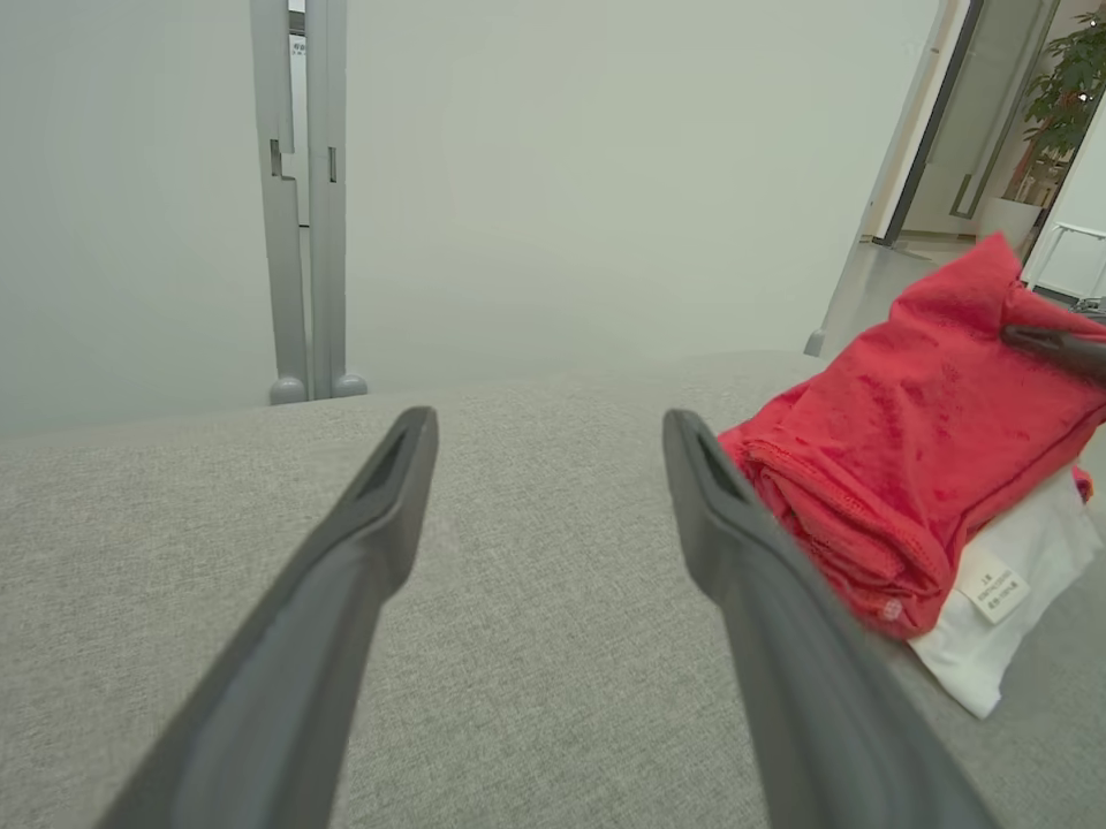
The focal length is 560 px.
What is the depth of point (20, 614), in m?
0.205
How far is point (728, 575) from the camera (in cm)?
7.8
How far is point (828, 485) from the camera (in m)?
0.273
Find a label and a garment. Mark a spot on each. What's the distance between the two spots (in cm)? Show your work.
Label: pixel (991, 585), depth ≈ 25.6 cm
Garment: pixel (915, 439), depth ≈ 27.3 cm
Offset across the image ≈ 7.3 cm
Depth offset = 27.3 - 25.6 = 1.7 cm
Total distance = √(offset across the image² + depth offset²) = √(7.3² + 1.7²) = 7.5 cm
